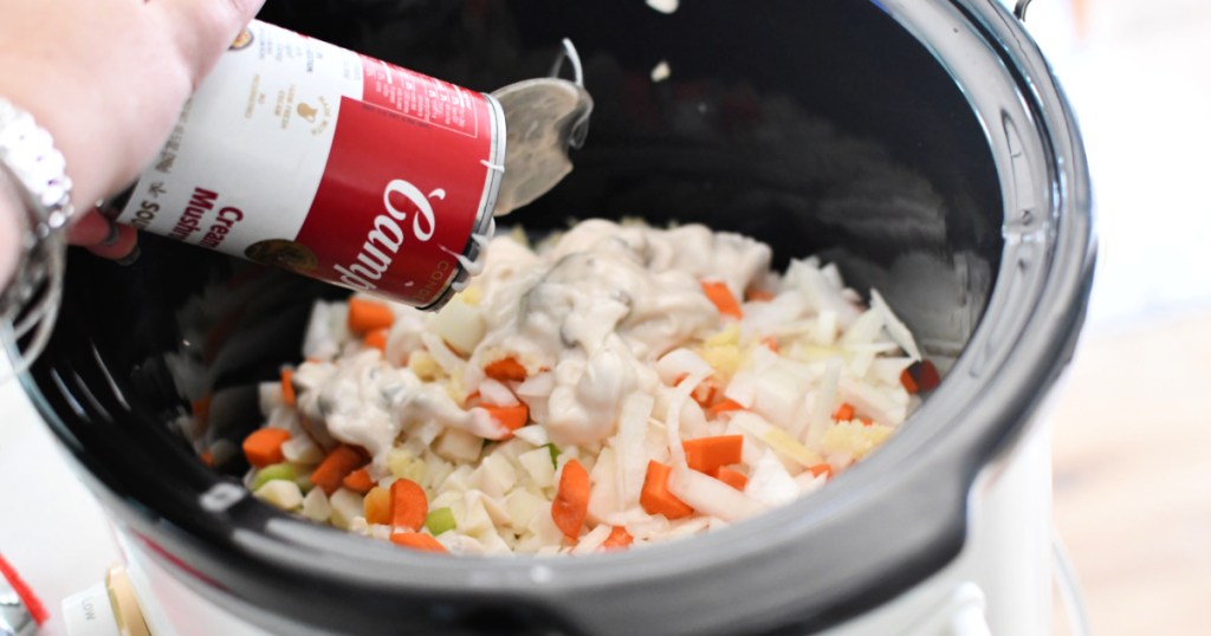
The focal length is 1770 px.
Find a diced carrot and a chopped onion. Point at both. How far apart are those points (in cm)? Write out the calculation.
Diced carrot: pixel (570, 499), depth ≈ 57.7 cm
Chopped onion: pixel (633, 446), depth ≈ 58.3 cm
Gap across the image ≈ 2.6 cm
Depth gap = 58.3 − 57.7 = 0.6 cm
Straight-line distance = √(gap across the image² + depth gap²) = √(2.6² + 0.6²) = 2.7 cm
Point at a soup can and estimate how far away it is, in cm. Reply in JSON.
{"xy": [330, 167], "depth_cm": 50.6}
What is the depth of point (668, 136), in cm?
69.4
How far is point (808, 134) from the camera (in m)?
0.649
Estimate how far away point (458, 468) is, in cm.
61.6
